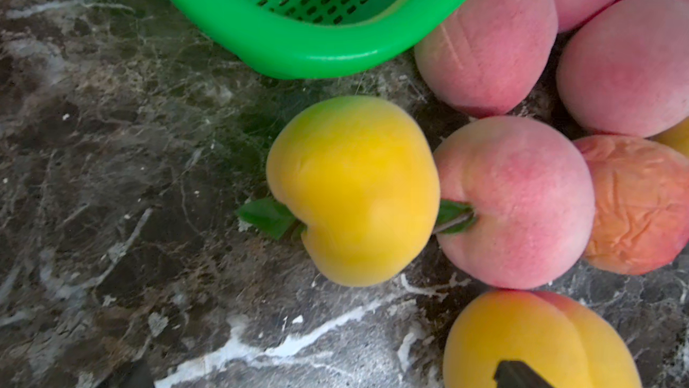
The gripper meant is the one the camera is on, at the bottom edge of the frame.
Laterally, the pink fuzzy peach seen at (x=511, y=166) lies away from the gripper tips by 3 in to the right.
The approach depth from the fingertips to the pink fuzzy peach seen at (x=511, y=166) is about 3 in.
